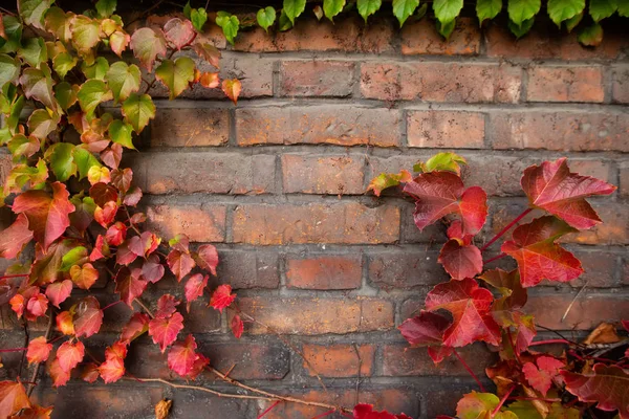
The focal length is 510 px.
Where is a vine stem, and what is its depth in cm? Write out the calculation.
Location: (506, 228)
Endpoints: (480, 250), (532, 208)
Apparent size = sqrt((532 - 480)**2 + (250 - 208)**2) = 67 px
Physical size ~ 9.3 cm
Depth = focal length * physical size / apparent size = 510 * 9.3 / 67 = 70.8 cm
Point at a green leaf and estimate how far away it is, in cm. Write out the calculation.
Location: (176, 74)
Endpoints: (167, 86), (190, 58)
Apparent size = sqrt((190 - 167)**2 + (86 - 58)**2) = 36 px
Physical size ~ 4.9 cm
Depth = focal length * physical size / apparent size = 510 * 4.9 / 36 = 69.4 cm
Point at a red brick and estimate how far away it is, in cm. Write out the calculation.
Location: (315, 223)
Endpoints: (235, 223), (398, 223)
Apparent size = 398 - 235 = 163 px
Physical size ~ 24.2 cm
Depth = focal length * physical size / apparent size = 510 * 24.2 / 163 = 75.7 cm
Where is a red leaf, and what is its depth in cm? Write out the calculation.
Location: (564, 192)
Endpoints: (524, 173), (600, 219)
Apparent size = sqrt((600 - 524)**2 + (219 - 173)**2) = 89 px
Physical size ~ 11.4 cm
Depth = focal length * physical size / apparent size = 510 * 11.4 / 89 = 65.3 cm
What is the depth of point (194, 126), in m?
0.746
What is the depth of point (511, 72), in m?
0.741
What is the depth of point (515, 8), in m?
0.700
